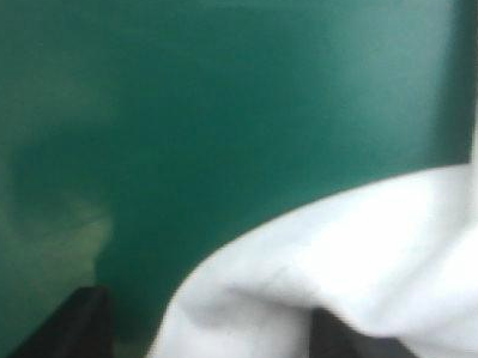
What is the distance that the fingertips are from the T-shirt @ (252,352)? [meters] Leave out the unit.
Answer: 0.010
